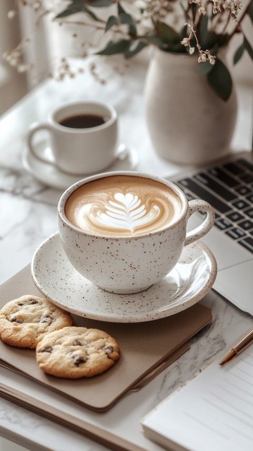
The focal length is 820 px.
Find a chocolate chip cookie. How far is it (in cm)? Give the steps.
Location: (77, 352)
Endpoints: (36, 355), (119, 350)
Apparent size = sqrt((119 - 36)^2 + (355 - 350)^2) = 83 px
Real size ≈ 6.8 cm
Distance = focal length * real size / apparent size = 820 * 6.8 / 83 = 67.2 cm
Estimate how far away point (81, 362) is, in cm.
65.9
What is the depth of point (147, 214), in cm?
72.6
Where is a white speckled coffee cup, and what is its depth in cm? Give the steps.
Location: (130, 250)
Endpoints: (68, 257), (210, 228)
Apparent size = sqrt((210 - 68)^2 + (257 - 228)^2) = 145 px
Real size ≈ 12.4 cm
Distance = focal length * real size / apparent size = 820 * 12.4 / 145 = 70.1 cm
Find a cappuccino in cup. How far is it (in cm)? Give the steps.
Location: (127, 228)
Endpoints: (59, 233), (213, 222)
Apparent size = sqrt((213 - 59)^2 + (233 - 222)^2) = 154 px
Real size ≈ 13.5 cm
Distance = focal length * real size / apparent size = 820 * 13.5 / 154 = 71.9 cm
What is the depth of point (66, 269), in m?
0.769
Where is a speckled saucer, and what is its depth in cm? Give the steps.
Location: (123, 306)
Endpoints: (34, 282), (210, 288)
Apparent size = sqrt((210 - 34)^2 + (288 - 282)^2) = 176 px
Real size ≈ 15.7 cm
Distance = focal length * real size / apparent size = 820 * 15.7 / 176 = 73.1 cm
